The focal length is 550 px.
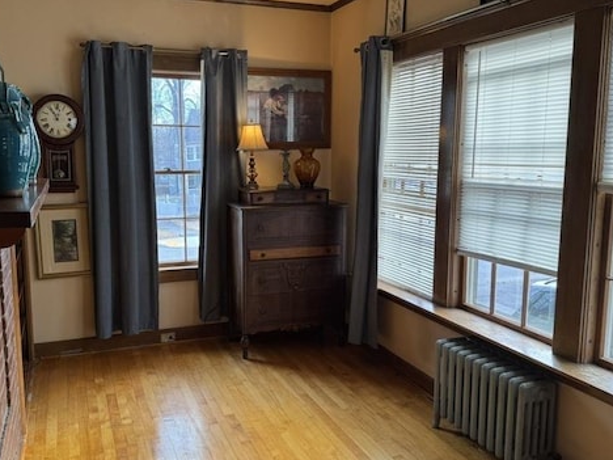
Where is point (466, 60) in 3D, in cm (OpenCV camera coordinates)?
(88, -93, 311)

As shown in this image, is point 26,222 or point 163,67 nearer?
point 26,222

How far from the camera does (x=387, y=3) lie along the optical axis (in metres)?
3.70

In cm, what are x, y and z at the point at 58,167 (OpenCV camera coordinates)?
(-172, -44, 377)

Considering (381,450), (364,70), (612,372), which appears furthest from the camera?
(364,70)

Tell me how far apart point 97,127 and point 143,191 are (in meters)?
0.54

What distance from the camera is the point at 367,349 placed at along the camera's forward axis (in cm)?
416

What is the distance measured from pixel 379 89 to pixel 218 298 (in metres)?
1.96

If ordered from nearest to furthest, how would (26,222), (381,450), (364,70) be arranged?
(26,222), (381,450), (364,70)

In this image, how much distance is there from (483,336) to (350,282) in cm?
148

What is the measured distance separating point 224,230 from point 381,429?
1.90 metres

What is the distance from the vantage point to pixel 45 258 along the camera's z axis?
3.85 metres

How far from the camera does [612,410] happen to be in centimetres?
230

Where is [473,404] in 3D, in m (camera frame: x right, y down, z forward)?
(0.83, 0.86, 2.80)

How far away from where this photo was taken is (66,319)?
156 inches

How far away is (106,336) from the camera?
396 cm

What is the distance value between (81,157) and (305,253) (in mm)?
1730

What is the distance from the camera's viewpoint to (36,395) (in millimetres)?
3364

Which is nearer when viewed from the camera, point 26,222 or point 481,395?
point 26,222

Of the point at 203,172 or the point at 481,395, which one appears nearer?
the point at 481,395

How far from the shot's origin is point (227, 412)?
320cm

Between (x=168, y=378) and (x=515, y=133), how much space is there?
2589 mm

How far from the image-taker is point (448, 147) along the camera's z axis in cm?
322
